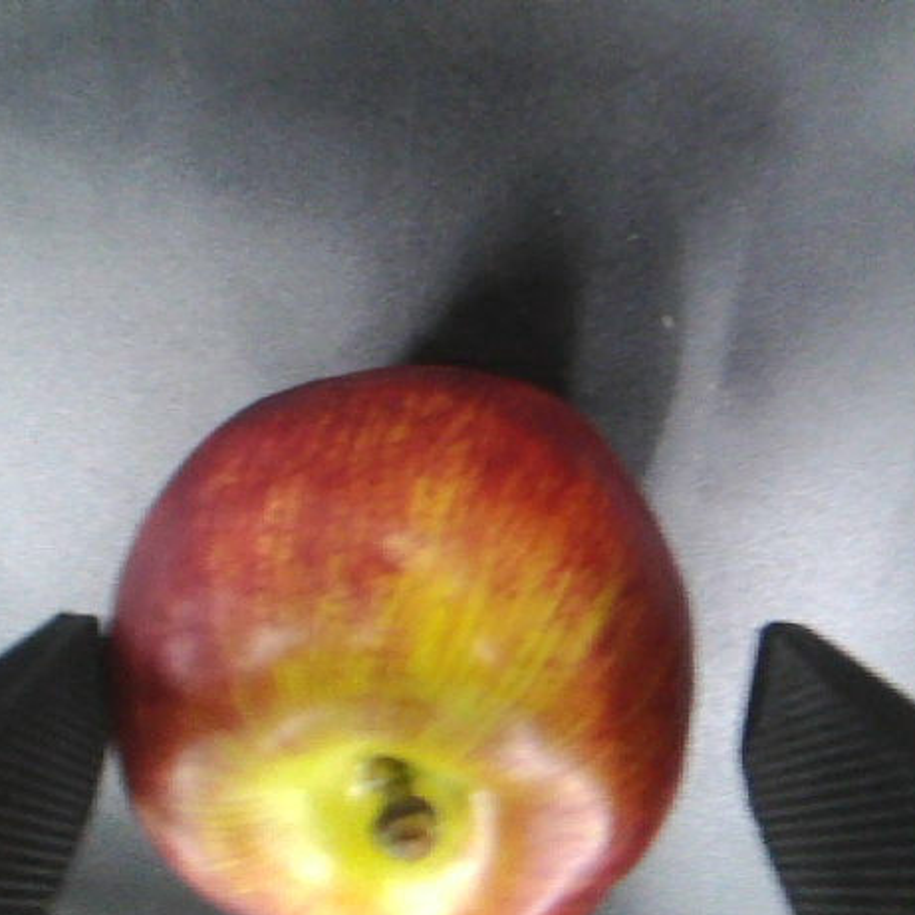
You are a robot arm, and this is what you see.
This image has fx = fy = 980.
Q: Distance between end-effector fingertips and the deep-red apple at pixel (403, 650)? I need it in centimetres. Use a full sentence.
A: Distance from the claw tips to the deep-red apple at pixel (403, 650) is estimated at 2.4 cm.
